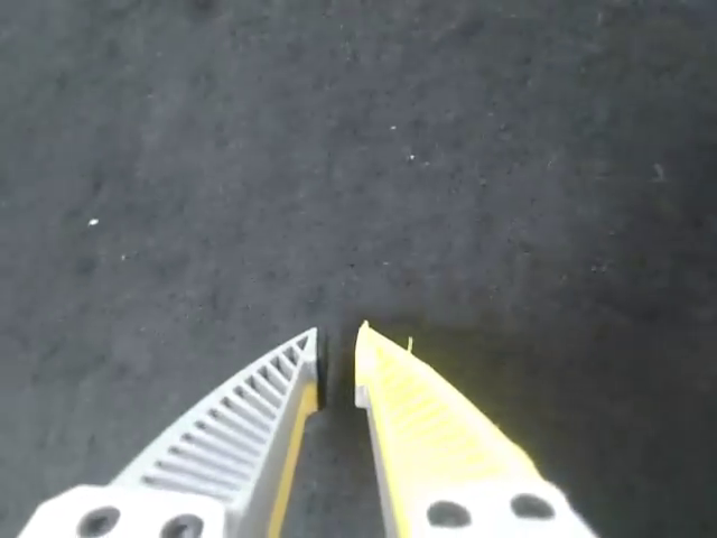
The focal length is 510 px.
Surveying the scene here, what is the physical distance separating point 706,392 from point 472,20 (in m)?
0.111

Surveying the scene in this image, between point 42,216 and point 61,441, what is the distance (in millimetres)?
63

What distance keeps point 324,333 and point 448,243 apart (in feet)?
0.133

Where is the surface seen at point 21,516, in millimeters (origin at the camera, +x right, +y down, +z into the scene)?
(-90, 70, 140)

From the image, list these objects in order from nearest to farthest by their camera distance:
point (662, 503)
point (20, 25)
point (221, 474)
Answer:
point (221, 474) → point (662, 503) → point (20, 25)

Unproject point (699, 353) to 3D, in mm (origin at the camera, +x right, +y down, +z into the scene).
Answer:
(87, 22, 125)

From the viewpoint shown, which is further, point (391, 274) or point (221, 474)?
point (391, 274)

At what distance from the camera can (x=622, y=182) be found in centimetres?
13.0

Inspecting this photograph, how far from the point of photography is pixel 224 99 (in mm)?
143

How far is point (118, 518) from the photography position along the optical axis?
0.237ft

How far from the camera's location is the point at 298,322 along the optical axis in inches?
5.36

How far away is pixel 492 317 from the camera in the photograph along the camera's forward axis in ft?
0.430

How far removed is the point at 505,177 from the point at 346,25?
0.060m

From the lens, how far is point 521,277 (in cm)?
13.1

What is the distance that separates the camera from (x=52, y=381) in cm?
14.2

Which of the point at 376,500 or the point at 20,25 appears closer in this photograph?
the point at 376,500

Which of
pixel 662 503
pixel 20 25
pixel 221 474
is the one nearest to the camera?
pixel 221 474

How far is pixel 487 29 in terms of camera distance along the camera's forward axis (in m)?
0.136

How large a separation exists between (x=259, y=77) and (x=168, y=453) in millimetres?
100

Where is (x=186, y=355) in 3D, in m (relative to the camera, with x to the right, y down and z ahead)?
(-0.043, 0.025, 0.139)

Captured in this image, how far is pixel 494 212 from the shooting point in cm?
13.3

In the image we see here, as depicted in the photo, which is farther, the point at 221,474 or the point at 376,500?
the point at 376,500

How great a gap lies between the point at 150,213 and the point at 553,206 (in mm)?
109
